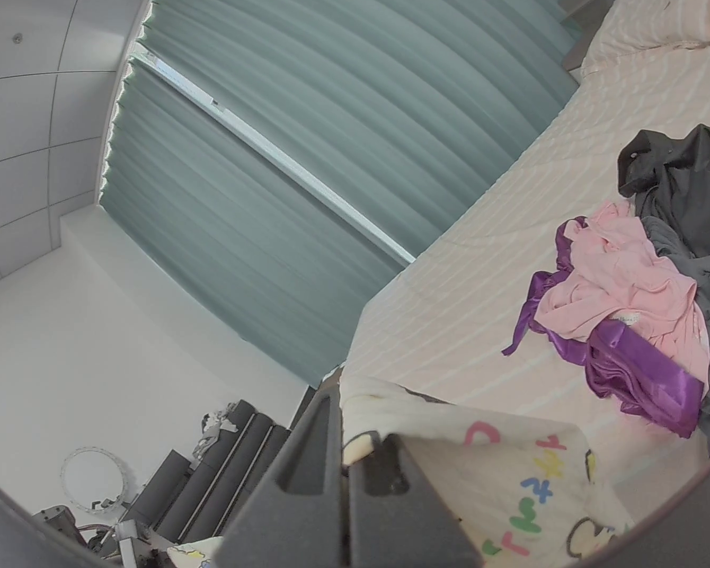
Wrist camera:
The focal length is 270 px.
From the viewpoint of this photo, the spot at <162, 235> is 201.1 centimetres away.
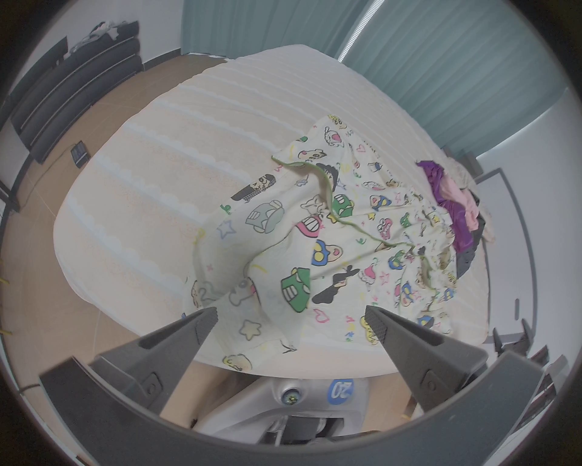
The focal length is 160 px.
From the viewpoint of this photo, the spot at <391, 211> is 26.5 centimetres away.
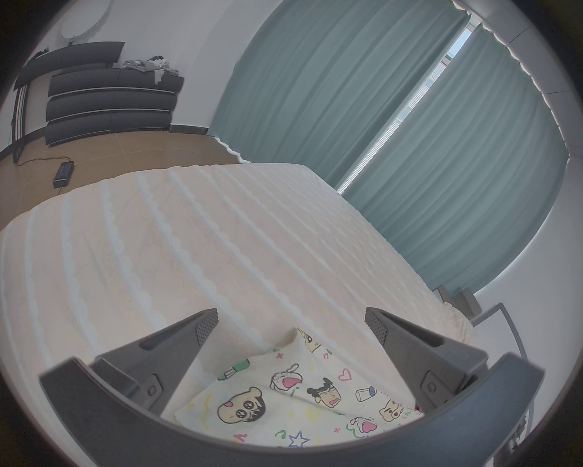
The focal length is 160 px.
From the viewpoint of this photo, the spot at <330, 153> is 113.7 centimetres away.
